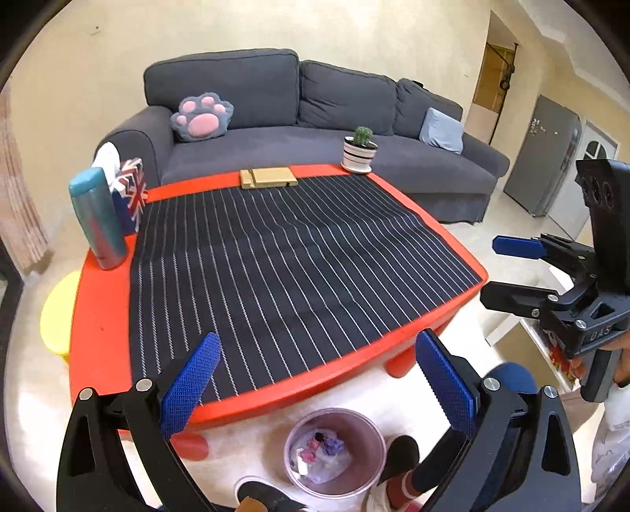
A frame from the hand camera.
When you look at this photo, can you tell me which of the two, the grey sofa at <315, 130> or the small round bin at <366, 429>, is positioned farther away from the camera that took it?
grey sofa
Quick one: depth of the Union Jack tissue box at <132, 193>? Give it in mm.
333
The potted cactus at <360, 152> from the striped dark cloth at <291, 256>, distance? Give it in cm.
40.3
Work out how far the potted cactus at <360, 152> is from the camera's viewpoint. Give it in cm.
59.4
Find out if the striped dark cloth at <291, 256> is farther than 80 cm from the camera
No
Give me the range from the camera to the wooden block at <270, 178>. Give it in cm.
51.9
